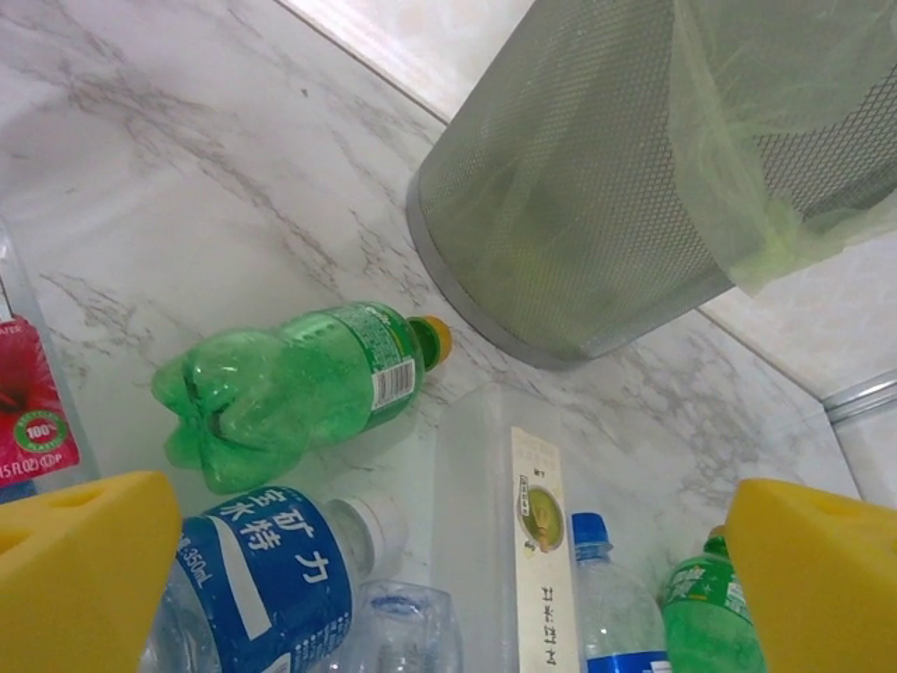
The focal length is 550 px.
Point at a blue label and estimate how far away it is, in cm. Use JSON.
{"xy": [259, 557], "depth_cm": 16.7}
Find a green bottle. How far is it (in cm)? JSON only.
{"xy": [259, 396], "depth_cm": 19.7}
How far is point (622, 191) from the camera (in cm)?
26.3
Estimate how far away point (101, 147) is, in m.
0.281
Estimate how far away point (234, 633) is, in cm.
15.5
